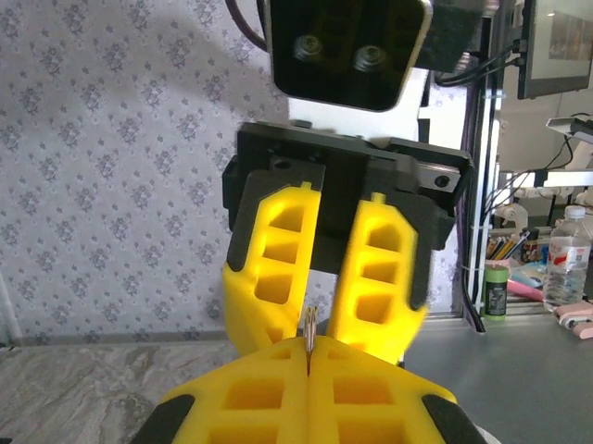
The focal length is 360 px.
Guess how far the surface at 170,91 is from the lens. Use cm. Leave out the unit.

66.8

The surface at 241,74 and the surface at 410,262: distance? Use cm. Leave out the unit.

62.7

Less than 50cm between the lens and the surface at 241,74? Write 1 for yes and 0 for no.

0

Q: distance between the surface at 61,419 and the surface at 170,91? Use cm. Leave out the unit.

57.6

